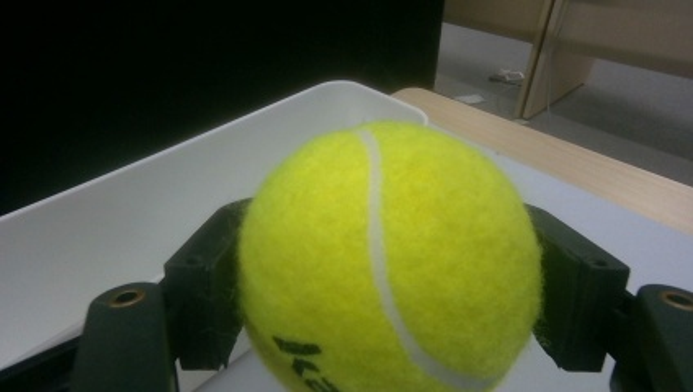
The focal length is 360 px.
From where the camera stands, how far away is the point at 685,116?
1.596 metres

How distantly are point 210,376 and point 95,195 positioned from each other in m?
0.120

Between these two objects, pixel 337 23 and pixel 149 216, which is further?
pixel 337 23

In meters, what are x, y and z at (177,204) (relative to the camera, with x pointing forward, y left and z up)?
(0.227, 0.108, -0.006)

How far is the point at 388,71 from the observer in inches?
54.45

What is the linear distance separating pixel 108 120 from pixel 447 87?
1.634 metres

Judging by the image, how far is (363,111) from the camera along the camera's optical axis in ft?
0.875

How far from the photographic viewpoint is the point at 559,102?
1.760m

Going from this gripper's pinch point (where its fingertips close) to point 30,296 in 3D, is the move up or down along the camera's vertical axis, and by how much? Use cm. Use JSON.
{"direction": "down", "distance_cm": 4.9}

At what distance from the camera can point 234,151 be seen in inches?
9.38

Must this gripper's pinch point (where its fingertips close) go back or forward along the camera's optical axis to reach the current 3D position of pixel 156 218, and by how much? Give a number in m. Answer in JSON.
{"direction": "forward", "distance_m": 0.109}

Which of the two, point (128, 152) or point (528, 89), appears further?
point (528, 89)

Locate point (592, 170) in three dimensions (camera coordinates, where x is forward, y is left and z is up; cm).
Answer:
(36.0, -25.1, 2.5)

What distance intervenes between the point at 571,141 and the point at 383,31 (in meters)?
0.948

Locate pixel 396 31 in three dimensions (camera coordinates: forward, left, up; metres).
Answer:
(1.247, -0.178, 0.577)

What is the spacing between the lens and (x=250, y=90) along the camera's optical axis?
3.736 ft

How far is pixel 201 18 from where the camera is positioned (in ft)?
3.012

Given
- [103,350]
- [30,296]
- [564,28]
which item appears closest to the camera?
[103,350]

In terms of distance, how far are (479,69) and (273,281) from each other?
91.91 inches

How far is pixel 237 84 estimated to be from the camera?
109.7 centimetres

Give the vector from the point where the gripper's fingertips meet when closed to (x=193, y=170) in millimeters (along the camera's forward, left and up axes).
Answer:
(113, 105, 22)

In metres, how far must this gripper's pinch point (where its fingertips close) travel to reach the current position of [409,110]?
0.138

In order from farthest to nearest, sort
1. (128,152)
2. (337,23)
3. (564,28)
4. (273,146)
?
(564,28), (337,23), (128,152), (273,146)

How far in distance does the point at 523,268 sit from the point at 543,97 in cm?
187.1

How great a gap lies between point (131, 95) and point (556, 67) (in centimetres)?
165.3

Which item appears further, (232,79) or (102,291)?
(232,79)

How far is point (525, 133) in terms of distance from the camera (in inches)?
16.41
